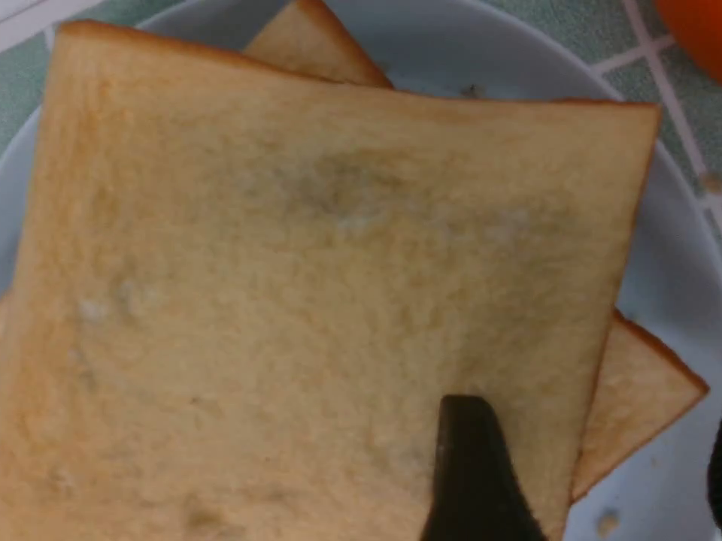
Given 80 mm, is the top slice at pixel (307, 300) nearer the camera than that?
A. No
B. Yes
A.
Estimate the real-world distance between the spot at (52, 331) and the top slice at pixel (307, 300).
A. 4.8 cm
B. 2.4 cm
A.
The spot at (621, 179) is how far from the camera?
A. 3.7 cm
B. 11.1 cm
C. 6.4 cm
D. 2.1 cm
B.
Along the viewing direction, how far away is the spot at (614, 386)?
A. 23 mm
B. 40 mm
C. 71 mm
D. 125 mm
D.
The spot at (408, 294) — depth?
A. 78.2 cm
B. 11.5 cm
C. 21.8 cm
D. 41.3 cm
B.
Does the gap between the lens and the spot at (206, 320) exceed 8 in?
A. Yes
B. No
B.
